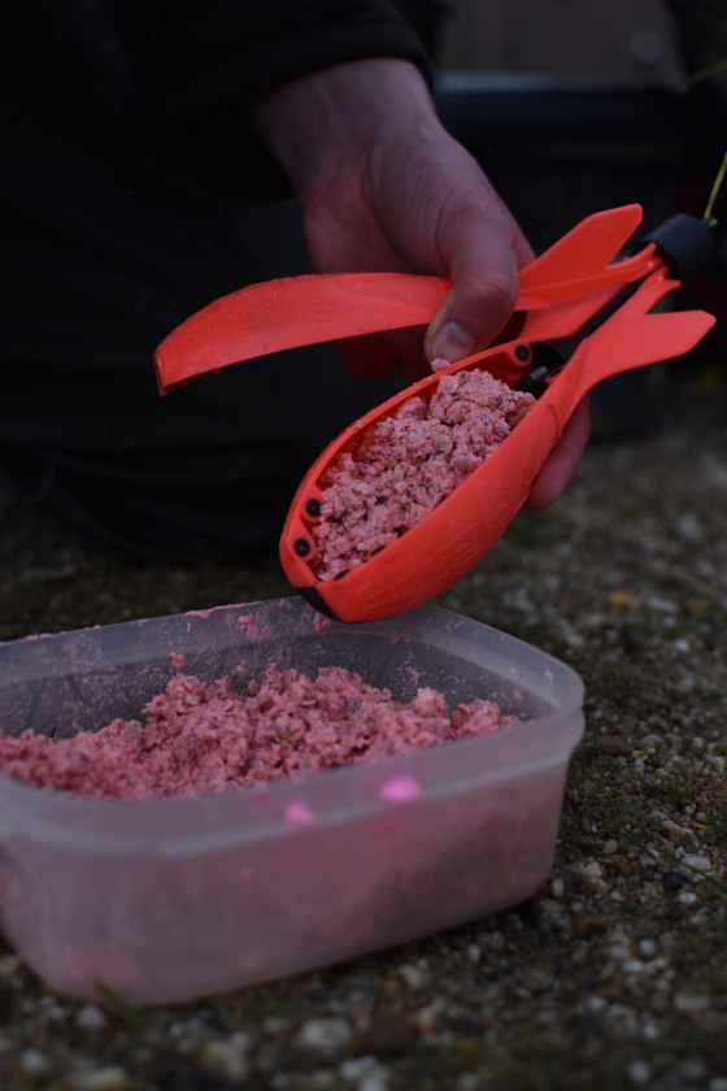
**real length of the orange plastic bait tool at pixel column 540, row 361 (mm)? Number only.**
170

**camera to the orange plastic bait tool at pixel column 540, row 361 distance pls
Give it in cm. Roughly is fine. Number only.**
58

